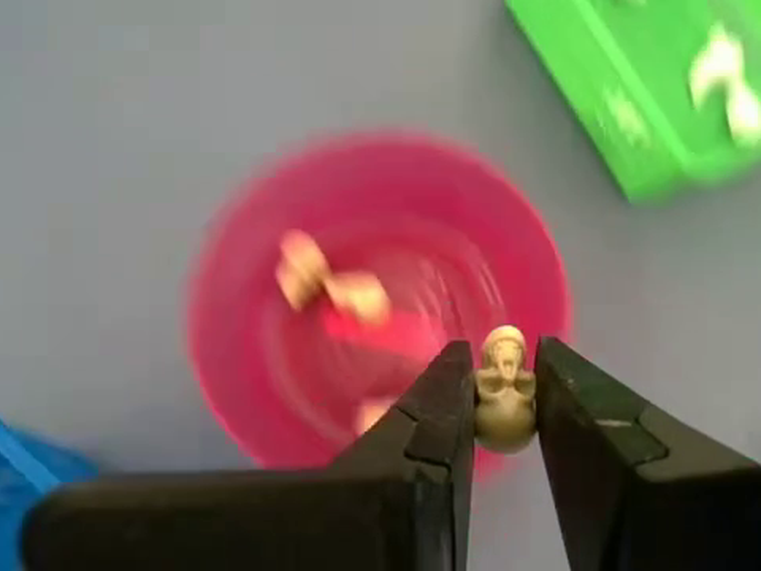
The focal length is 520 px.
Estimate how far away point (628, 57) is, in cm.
24.7
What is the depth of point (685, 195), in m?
0.23
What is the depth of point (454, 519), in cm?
6.8
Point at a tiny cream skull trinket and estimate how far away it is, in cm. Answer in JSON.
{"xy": [504, 383], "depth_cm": 10.0}
